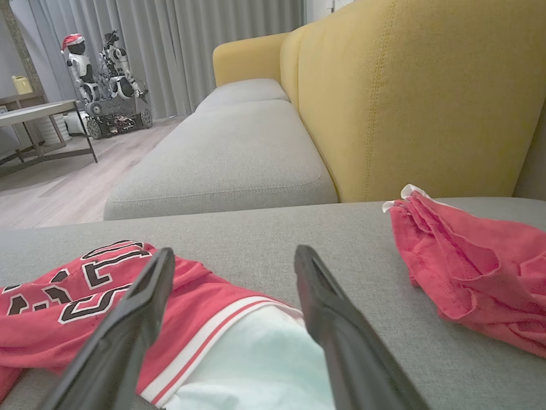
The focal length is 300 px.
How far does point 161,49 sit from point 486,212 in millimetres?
3836

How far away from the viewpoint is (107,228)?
1.537 feet

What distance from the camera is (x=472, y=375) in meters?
0.22

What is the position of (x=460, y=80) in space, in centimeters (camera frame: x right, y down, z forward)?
(29.4, -19.4, 52.5)

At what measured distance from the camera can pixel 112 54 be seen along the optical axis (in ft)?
10.01

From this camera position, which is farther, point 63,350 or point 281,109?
point 281,109

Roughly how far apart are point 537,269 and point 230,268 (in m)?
0.28

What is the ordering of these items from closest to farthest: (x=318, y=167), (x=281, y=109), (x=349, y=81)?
(x=349, y=81) → (x=318, y=167) → (x=281, y=109)

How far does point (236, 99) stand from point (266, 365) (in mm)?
1746

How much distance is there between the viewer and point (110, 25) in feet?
10.83

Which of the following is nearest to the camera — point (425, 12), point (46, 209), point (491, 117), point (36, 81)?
point (425, 12)

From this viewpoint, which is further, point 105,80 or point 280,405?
point 105,80

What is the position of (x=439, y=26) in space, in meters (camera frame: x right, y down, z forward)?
(0.247, -0.266, 0.499)

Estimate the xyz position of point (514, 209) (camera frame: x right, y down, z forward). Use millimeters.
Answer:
(342, 8, 467)

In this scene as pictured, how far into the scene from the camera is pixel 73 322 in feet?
0.67

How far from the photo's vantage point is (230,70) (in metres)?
2.78

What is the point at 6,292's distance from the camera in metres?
0.24

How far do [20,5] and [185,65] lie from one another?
6.167 ft

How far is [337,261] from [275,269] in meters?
0.07

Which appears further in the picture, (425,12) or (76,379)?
(425,12)

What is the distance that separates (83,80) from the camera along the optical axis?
3.16 meters

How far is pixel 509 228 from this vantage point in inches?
12.68

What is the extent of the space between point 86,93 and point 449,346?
3.96m
